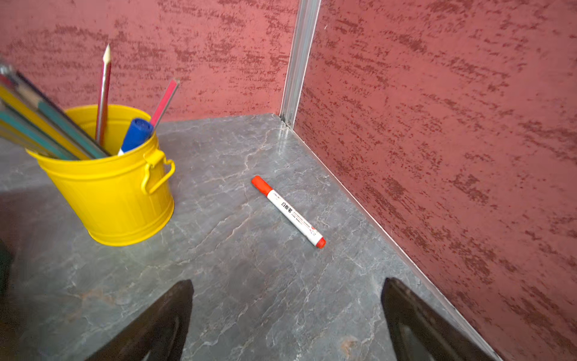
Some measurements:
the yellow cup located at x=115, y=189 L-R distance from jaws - Left 15.6 cm
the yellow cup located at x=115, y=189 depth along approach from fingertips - 9.6 cm
